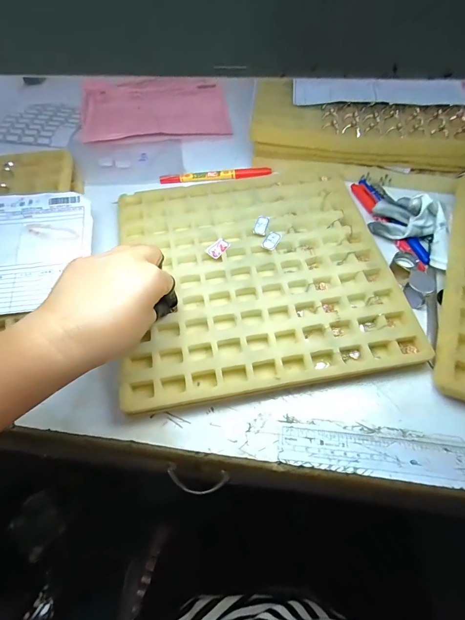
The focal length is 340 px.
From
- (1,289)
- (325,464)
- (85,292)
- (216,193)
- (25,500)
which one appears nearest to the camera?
(85,292)

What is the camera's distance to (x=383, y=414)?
0.929 feet

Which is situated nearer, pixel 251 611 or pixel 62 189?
pixel 251 611

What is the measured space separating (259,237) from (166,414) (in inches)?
7.97

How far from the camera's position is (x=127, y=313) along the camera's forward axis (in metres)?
0.224

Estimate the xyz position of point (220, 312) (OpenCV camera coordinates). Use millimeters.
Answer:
(-11, 2, 318)

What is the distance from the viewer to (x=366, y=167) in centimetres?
42.2

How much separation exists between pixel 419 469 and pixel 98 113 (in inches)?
23.23

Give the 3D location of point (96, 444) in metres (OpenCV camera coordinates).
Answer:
(-0.109, 0.108, 0.275)

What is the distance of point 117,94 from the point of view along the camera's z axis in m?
0.541

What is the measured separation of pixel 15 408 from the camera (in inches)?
7.31

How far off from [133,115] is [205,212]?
229 mm

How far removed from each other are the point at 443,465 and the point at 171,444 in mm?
210

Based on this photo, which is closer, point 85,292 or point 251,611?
point 85,292

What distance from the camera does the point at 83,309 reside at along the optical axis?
0.699 feet

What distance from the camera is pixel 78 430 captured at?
28.0cm

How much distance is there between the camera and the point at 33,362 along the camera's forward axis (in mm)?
189

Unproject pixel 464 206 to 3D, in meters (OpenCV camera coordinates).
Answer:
(0.241, -0.108, 0.355)

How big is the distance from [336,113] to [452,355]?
31.3 cm

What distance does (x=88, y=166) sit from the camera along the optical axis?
0.447 metres

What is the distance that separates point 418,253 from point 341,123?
0.605 feet

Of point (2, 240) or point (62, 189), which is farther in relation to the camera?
point (62, 189)

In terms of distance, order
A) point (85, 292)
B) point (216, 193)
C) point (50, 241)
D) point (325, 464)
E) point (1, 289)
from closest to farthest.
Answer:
point (85, 292) < point (325, 464) < point (1, 289) < point (50, 241) < point (216, 193)
